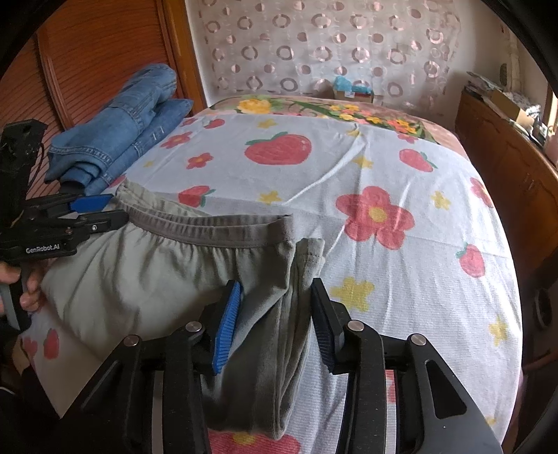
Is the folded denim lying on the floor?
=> No
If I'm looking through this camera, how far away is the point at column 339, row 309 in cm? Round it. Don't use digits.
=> Nine centimetres.
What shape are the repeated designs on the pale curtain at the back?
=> Round, like rings
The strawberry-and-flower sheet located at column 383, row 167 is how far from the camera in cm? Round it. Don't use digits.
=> Twenty centimetres.
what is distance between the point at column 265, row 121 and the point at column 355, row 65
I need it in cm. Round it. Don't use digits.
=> One hundred seventy centimetres.
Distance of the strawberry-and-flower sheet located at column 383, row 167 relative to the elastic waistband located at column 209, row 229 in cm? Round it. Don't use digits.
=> Eighteen centimetres.
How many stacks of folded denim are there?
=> One
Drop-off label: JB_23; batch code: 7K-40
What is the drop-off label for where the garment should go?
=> JB_23
